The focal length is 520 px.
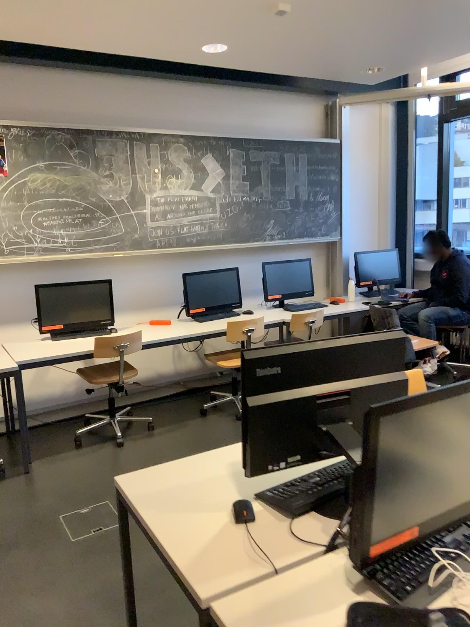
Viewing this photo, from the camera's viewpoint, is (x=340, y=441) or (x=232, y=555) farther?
(x=340, y=441)

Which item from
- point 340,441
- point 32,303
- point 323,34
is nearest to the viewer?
point 340,441

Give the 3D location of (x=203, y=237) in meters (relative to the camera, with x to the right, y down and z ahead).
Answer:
(-0.28, -0.64, 4.82)

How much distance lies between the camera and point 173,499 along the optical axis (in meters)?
1.59

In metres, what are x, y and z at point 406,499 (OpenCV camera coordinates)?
(0.40, 0.44, 1.20)

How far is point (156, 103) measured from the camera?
470 cm

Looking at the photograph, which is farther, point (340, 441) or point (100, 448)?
point (100, 448)

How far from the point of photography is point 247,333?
165 inches

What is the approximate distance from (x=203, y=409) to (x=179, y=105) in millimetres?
2768

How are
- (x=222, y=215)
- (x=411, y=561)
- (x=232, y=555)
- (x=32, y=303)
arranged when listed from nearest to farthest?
(x=411, y=561), (x=232, y=555), (x=32, y=303), (x=222, y=215)

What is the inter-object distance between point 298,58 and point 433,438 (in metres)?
3.69

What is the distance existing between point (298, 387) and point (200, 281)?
3.21 m

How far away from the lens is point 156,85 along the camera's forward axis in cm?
467

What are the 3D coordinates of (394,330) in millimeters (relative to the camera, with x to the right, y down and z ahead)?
(526, 79, 1713)

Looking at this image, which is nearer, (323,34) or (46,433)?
(323,34)

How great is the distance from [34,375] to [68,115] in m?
2.20

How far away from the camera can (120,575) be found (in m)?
2.34

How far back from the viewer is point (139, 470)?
5.87ft

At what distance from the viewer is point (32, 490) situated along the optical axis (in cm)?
317

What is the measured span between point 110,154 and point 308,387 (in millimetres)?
3348

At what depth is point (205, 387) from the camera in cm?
493

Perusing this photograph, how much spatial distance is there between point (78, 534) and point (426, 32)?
12.6ft

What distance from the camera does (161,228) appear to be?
15.1 ft
